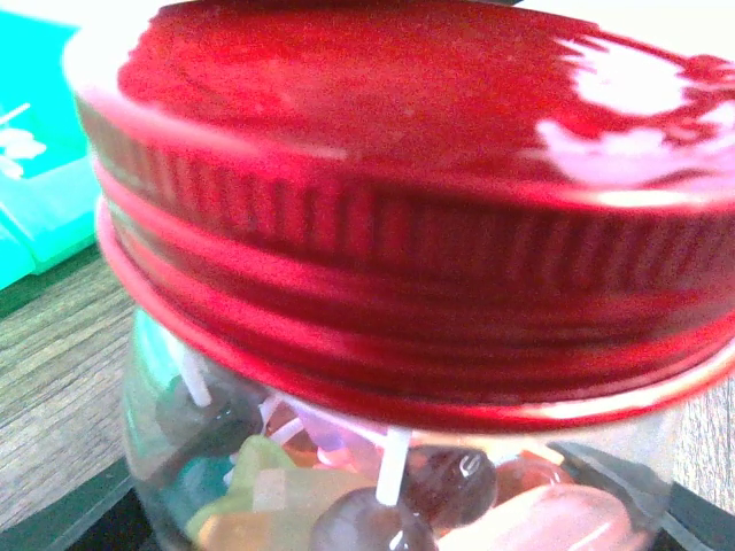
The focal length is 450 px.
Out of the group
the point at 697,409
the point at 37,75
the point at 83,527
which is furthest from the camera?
the point at 37,75

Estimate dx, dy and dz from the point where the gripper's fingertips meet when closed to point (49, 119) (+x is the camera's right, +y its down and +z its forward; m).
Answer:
(-0.203, -0.135, 0.185)

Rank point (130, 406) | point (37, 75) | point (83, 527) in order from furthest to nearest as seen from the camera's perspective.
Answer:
point (37, 75) > point (130, 406) > point (83, 527)

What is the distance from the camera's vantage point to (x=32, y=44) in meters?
0.253

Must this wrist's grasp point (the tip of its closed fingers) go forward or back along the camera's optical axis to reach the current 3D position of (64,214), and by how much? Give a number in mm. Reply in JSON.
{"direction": "forward", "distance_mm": 78}

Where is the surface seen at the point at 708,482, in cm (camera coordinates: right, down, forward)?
(11.6, 7.0, 15.4)

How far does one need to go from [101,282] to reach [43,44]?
0.157m

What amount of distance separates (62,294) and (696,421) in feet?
0.868

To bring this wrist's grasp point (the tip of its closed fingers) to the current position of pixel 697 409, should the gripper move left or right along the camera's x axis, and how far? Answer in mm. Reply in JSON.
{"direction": "right", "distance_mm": 130}

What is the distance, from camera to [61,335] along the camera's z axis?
174mm

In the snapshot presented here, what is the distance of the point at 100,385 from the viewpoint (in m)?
0.159

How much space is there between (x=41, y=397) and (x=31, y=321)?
1.63 inches

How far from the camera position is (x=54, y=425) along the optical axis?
145mm

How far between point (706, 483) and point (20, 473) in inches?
8.72

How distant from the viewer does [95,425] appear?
0.147 meters

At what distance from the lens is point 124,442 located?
143 mm

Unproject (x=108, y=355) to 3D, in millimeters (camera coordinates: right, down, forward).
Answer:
(-100, 29, 170)

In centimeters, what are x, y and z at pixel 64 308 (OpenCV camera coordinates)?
(-12.8, 1.2, 18.6)

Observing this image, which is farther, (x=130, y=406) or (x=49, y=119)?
(x=49, y=119)

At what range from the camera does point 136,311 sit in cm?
18.8

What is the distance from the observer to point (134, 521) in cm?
5.7

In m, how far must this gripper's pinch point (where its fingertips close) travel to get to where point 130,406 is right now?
0.103

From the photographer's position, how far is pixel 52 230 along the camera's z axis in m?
0.168

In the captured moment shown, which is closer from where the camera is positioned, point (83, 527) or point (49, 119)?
point (83, 527)

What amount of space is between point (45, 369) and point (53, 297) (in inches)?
1.62

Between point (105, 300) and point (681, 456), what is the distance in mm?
235
